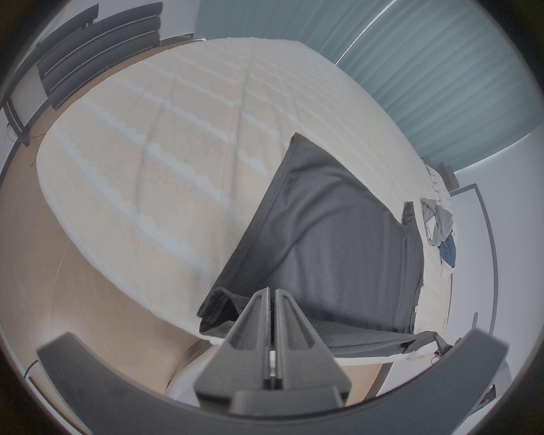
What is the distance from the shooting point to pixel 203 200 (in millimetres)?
161

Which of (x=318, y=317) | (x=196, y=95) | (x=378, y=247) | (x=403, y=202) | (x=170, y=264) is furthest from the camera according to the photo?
(x=403, y=202)

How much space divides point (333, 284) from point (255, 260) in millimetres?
124

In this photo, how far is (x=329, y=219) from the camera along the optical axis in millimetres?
221

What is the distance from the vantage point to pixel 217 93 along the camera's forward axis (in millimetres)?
211

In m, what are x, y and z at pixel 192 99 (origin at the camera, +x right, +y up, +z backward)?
(-0.133, 0.200, -0.189)

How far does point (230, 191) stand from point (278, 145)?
11.6cm

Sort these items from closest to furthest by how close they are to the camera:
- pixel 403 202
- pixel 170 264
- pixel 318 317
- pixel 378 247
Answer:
pixel 170 264
pixel 318 317
pixel 378 247
pixel 403 202

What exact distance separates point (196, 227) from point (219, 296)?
77mm

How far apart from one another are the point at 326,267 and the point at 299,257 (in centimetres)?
5.0

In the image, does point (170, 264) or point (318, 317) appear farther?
point (318, 317)

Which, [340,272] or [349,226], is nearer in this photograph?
[340,272]

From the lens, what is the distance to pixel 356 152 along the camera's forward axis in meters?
0.33

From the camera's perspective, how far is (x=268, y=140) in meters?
0.22

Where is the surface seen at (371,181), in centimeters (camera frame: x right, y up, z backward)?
(24.9, 9.0, -31.8)

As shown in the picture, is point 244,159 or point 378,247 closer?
point 244,159

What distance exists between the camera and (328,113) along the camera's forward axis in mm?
333

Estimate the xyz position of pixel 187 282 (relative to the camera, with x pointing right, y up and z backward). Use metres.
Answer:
(-0.088, -0.068, -0.134)

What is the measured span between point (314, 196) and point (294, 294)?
142 millimetres

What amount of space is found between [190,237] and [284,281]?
0.12 metres

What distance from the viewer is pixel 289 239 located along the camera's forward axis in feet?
0.60

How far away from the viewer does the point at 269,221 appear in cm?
18.1

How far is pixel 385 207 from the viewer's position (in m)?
0.30
